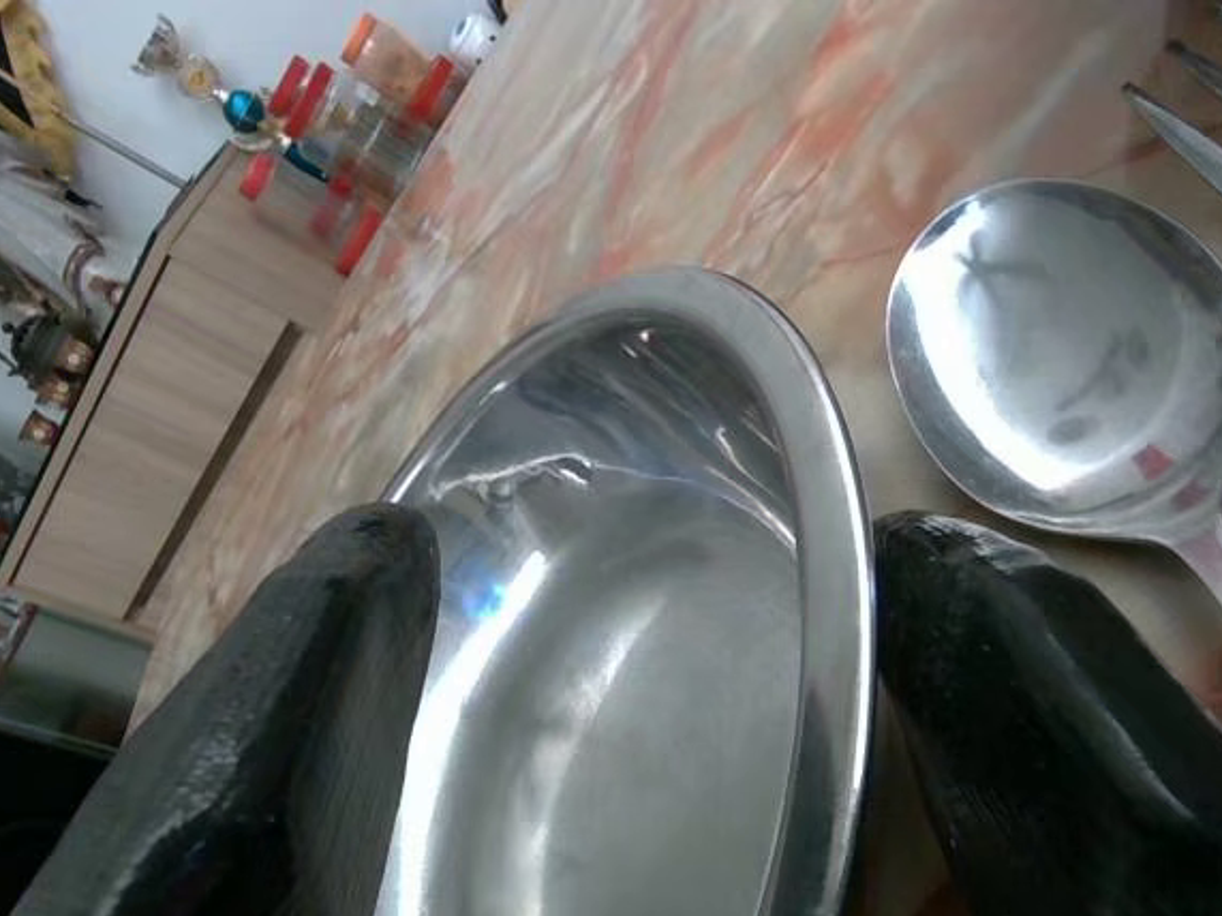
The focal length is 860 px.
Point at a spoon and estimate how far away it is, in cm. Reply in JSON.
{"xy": [1071, 364], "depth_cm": 10.6}
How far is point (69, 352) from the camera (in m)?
1.131
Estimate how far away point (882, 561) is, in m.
0.098
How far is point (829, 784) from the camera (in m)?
0.071
